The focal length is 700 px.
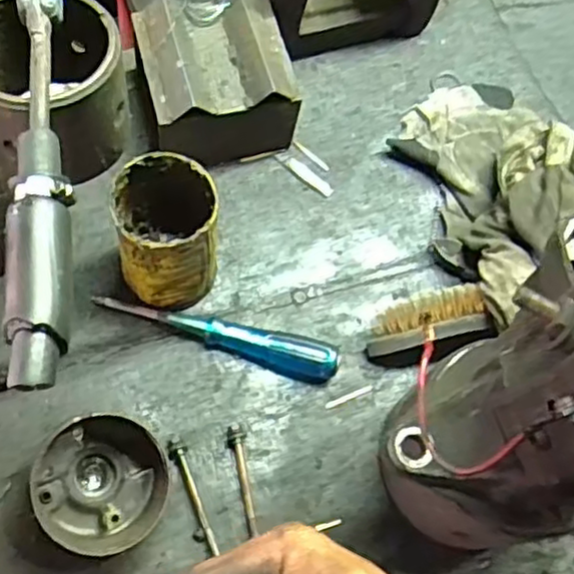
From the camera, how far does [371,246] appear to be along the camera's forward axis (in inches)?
24.05

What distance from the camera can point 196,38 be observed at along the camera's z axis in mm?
580

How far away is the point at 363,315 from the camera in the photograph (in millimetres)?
585

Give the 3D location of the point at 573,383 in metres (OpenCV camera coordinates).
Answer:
(0.123, 0.041, 0.314)

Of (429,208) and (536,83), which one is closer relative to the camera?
(429,208)

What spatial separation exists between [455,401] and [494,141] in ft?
1.074

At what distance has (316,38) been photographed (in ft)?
2.148

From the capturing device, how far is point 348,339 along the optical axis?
0.575 meters

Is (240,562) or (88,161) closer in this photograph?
(240,562)

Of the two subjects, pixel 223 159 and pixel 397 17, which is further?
pixel 397 17

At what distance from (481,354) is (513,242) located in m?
0.152

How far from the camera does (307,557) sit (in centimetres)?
31.5

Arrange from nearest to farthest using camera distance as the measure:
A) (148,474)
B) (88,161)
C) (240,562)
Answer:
(240,562) < (88,161) < (148,474)

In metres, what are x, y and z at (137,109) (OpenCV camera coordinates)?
(-0.136, -0.162, 0.630)

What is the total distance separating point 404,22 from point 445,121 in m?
0.113

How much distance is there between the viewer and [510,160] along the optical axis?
0.632m

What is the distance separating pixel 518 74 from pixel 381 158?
7.28 inches

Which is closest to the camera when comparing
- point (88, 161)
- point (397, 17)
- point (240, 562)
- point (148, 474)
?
point (240, 562)

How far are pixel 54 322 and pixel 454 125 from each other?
480 mm

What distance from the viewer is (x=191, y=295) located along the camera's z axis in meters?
0.550

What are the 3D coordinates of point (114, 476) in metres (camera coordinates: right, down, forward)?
(-0.126, 0.139, 0.511)

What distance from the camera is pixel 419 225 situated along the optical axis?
624 millimetres

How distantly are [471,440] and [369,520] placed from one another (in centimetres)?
14.3
